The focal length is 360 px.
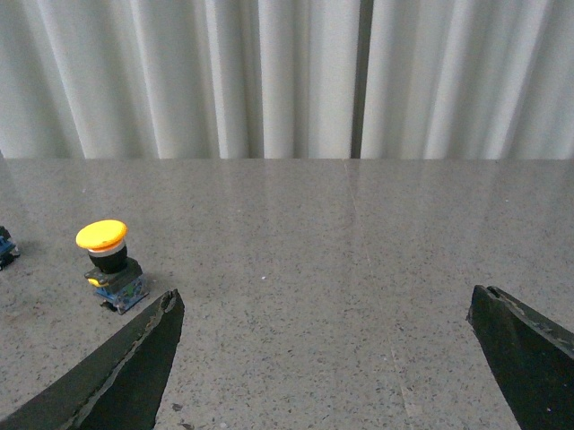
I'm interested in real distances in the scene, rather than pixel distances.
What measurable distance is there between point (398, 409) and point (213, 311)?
0.168 m

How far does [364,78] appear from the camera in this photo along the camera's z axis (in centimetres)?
61.7

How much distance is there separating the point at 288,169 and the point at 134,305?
1.141ft

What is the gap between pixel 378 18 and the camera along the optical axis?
551 millimetres

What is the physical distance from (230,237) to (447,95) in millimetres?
457

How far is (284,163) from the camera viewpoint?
62.1 cm

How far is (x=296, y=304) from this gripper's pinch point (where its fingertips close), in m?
0.230

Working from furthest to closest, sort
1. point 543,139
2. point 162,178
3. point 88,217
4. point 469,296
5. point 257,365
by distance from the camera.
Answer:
point 543,139 → point 162,178 → point 88,217 → point 469,296 → point 257,365

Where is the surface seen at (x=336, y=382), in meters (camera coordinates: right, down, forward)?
(0.035, 0.117, 0.255)

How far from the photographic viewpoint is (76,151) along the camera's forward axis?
0.697 meters

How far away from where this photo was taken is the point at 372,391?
0.248 meters

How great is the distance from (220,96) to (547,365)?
616mm

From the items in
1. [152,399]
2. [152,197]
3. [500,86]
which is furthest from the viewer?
[500,86]

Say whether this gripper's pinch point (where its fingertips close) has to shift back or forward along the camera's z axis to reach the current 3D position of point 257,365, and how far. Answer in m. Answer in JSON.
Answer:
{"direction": "forward", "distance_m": 0.167}

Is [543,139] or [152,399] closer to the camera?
[152,399]

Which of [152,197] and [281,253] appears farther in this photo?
[152,197]

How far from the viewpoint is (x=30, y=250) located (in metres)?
0.403

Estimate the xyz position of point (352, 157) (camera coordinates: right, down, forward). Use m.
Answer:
(0.127, -0.120, 0.690)

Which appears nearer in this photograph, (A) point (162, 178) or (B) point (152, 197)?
(B) point (152, 197)

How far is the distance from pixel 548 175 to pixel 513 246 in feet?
0.874

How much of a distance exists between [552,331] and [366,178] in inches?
19.77

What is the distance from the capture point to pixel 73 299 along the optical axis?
0.332m

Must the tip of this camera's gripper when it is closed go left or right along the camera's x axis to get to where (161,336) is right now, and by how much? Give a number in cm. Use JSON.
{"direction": "left", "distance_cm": 3.8}

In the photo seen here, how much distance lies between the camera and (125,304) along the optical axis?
0.313 metres

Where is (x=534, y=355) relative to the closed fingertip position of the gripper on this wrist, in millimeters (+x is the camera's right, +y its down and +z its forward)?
(46, 7, -23)

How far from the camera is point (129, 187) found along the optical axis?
54.5cm

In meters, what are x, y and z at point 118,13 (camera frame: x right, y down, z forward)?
(-0.277, -0.338, 0.581)
